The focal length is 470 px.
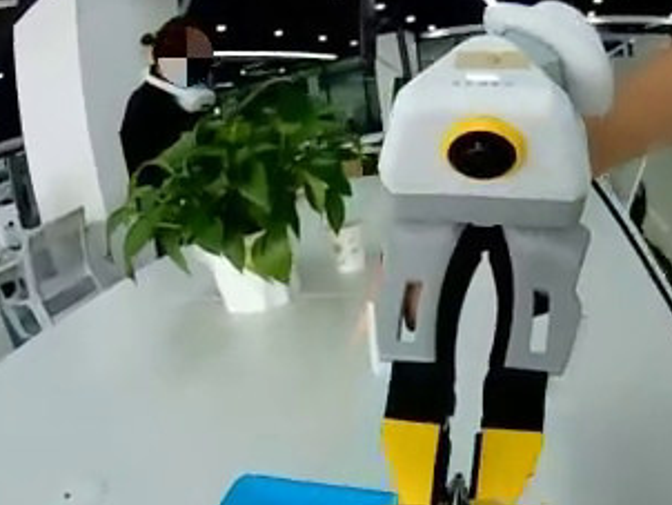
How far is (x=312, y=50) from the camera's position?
531.3cm

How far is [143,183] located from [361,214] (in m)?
0.66

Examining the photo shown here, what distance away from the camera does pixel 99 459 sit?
440 mm

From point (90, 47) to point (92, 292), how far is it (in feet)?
5.42

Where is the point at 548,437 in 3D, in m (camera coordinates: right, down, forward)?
(0.170, 0.152, 0.335)

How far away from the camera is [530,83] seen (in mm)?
132

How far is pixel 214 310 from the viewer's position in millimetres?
794

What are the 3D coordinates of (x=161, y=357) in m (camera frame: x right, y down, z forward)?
(-0.266, 0.147, 0.656)

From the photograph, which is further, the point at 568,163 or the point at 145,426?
the point at 145,426

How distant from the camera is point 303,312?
0.70m

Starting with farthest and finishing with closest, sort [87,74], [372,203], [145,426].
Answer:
[87,74]
[372,203]
[145,426]

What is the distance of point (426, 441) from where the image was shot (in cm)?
14.6

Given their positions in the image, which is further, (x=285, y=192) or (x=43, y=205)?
(x=43, y=205)

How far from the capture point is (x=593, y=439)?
31.5cm

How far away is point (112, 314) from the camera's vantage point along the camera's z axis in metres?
0.91

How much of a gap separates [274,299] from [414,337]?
58.9 centimetres

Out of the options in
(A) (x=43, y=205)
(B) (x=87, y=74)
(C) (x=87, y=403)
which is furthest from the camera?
(A) (x=43, y=205)

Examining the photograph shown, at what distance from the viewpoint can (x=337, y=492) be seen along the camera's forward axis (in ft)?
0.90

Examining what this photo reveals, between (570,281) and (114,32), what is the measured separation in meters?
3.58

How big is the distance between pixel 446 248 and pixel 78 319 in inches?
39.24

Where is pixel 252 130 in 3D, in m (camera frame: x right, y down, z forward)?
(-0.127, -0.178, 0.668)

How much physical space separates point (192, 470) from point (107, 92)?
316.2 centimetres

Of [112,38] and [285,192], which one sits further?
[112,38]
